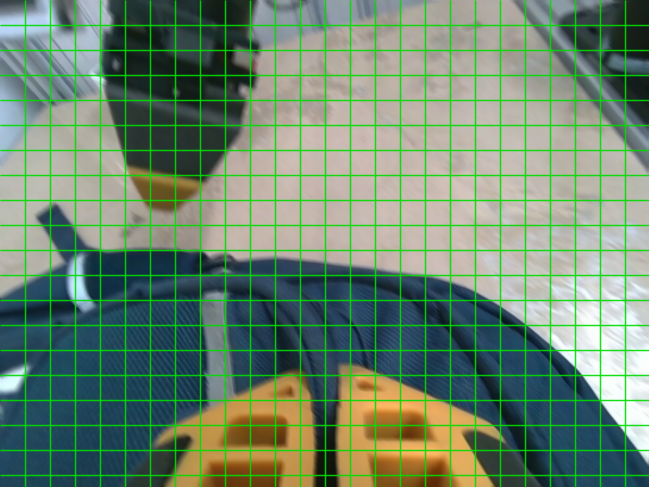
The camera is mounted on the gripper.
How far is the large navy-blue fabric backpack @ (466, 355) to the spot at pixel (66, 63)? 77.1 cm.
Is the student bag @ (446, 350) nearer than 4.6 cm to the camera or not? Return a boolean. False
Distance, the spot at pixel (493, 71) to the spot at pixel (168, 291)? 39.8 cm.
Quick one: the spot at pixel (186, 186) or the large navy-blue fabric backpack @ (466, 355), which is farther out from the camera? The spot at pixel (186, 186).
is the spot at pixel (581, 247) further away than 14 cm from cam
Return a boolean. True
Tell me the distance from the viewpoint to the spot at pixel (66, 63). 64.2 cm.
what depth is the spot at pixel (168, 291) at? 12.0 cm.
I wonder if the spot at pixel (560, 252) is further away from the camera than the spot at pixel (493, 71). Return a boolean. False
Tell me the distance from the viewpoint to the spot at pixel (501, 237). 27.4 cm.
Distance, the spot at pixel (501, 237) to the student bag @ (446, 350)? 18.6 cm.
